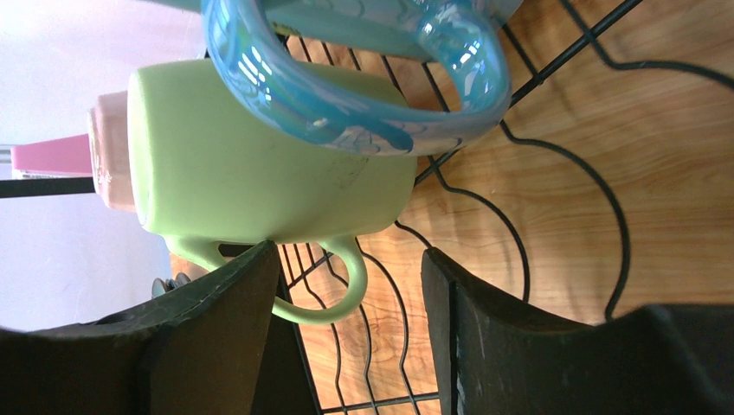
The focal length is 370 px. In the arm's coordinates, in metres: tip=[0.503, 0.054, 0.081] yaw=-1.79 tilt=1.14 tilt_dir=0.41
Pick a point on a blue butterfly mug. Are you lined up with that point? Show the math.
Blue butterfly mug: at (441, 30)
Going straight down, the gripper lands at: (449, 236)
Gap right in the image ≈ 0.043 m (measured parallel to the ground, though from here the point appears left of the landing spot)
Gap up in the image ≈ 0.074 m
Image right, in the arm's axes = (cos(yaw), sin(yaw)) = (cos(-1.79), sin(-1.79)) = (-0.217, -0.976)
Image up, in the arm's axes = (-sin(yaw), cos(yaw)) = (0.976, -0.217)
Move = gap right * image right + gap up * image up = 0.043 * (-0.217, -0.976) + 0.074 * (0.976, -0.217) = (0.063, -0.058) m
Target = tip + move = (0.503, 0.054) + (0.063, -0.058) = (0.566, -0.004) m
Length of the move = sqrt(0.063^2 + (-0.058)^2) = 0.086 m
Lined up (within 0.02 m)? 0.086 >= 0.02, so no
